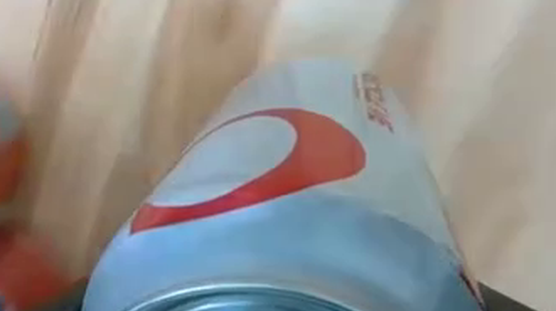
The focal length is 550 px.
(1) Length of the straight line joining point 492,59 and point 418,121?
[a] 0.019 m
[b] 0.058 m
[c] 0.033 m
Solution: [c]
(2) How far is point 543,187 from where the picture was taken?
[a] 0.419 m
[b] 0.222 m
Solution: [b]
(3) How far is point 272,157 from me, looking through this camera?
[a] 0.196 m
[b] 0.090 m
[c] 0.019 m
[d] 0.041 m
Solution: [b]
(4) Need depth of point 418,121 from the camera.
[a] 0.213 m
[b] 0.419 m
Solution: [a]
(5) I want to know how far point 5,41 is from the camera.
[a] 0.107 m
[b] 0.058 m
[c] 0.364 m
[d] 0.197 m
Solution: [d]
(6) So how far is point 5,41 from point 531,284?
[a] 1.074 m
[b] 0.384 m
[c] 0.229 m
[d] 0.642 m
Solution: [c]
(7) distance camera point 531,284
[a] 0.232 m
[b] 0.125 m
[c] 0.429 m
Solution: [a]
